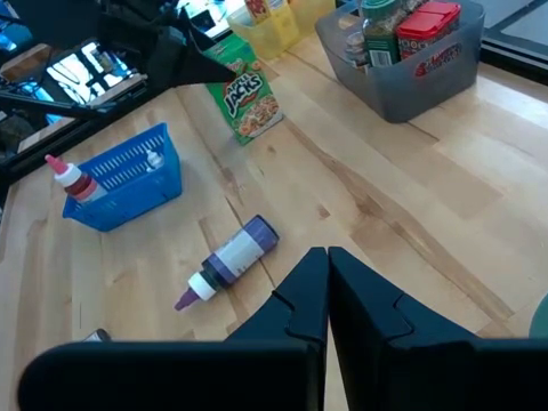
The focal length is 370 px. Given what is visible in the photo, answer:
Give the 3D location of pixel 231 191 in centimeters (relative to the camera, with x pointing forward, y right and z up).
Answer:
(47.4, -5.3, 1.8)

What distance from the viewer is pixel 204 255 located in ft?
1.376

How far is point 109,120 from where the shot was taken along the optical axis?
768 mm

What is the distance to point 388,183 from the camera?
380mm

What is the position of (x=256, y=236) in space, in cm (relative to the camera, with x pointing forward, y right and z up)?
(36.4, -1.7, -3.1)

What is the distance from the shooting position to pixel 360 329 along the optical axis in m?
0.069

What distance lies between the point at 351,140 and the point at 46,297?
1.412 feet

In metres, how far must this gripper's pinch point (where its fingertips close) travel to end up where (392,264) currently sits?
0.231

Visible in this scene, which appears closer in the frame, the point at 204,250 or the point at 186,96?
the point at 204,250

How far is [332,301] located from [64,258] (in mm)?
533

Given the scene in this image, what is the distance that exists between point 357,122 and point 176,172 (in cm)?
25.0

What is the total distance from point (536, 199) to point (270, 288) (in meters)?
0.252

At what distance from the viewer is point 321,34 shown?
1.632 feet

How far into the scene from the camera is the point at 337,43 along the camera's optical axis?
49.3 cm

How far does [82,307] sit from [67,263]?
0.098 m

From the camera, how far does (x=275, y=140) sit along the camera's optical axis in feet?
1.661

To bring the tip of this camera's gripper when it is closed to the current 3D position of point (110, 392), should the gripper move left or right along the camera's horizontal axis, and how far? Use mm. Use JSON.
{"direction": "left", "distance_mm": 34}

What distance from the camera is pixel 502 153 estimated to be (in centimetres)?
34.5

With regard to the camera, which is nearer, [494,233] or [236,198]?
[494,233]

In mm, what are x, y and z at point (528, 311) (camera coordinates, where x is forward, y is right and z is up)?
(252, 184, -76)

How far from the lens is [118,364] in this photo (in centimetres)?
3.5

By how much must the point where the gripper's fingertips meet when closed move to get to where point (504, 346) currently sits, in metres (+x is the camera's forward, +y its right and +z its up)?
(-0.075, 0.003, 0.005)

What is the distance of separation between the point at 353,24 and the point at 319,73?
0.318 ft

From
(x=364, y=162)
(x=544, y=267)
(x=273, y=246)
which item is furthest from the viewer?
(x=364, y=162)

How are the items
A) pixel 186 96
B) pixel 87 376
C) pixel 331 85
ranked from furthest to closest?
pixel 186 96
pixel 331 85
pixel 87 376

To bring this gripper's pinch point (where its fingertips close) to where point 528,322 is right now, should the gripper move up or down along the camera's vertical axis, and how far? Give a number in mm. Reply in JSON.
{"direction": "down", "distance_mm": 64}
